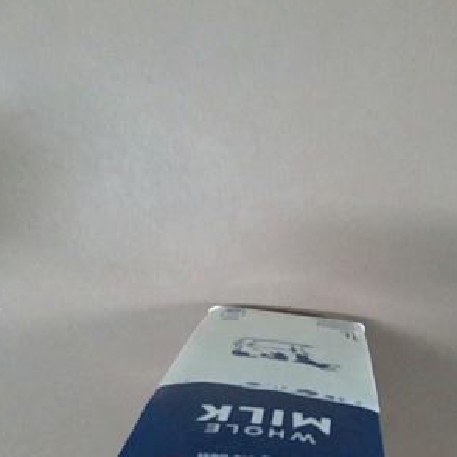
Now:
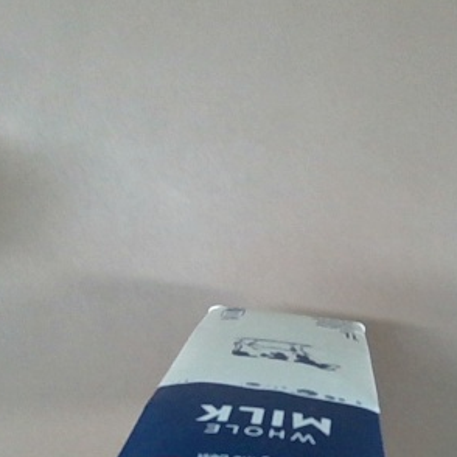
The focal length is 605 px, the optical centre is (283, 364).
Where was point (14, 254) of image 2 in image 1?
[9, 246]
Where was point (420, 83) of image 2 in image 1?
out of view
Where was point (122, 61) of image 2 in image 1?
out of view
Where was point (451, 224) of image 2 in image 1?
out of view
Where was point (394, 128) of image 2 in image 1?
out of view
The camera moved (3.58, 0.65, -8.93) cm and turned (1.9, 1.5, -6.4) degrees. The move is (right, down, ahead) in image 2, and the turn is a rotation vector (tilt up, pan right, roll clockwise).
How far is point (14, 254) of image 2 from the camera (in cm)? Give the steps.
Match in image 1: (9, 246)
Lens distortion: small
Without the rotation = (9, 246) rotated by (-1.9, -1.5, 6.4) degrees = (6, 235)
Shift in y = 235 - 254 = -19 px
Pixels from centre = 235 - 364 = -129 px
Depth = (focal length * move down - pixels from centre * move ahead) / shift = (605 * 0.65 - (-129) * (-8.93)) / (-19) = (393.25 - 1151.97) / (-19) = -758.72 / (-19) = 39.9 cm
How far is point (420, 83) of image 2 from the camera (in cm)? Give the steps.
Match in image 1: out of view, so can't triangulate
Depth by eye: about 36.4 cm
